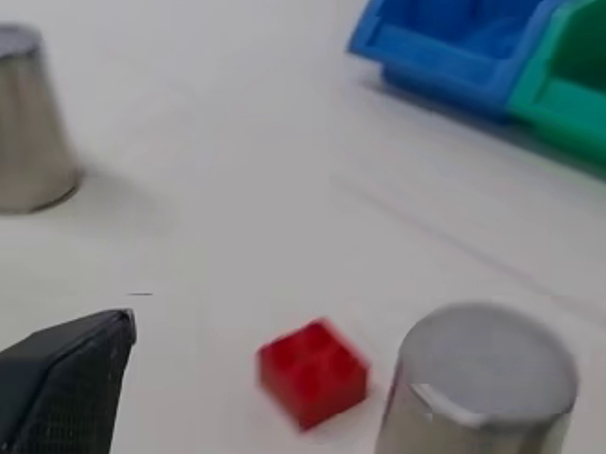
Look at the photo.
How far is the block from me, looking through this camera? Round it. 27 cm
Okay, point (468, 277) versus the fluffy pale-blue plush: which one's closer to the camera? not visible
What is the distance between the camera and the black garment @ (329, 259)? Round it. not in view
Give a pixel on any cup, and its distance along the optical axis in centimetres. (460, 451), 19 cm
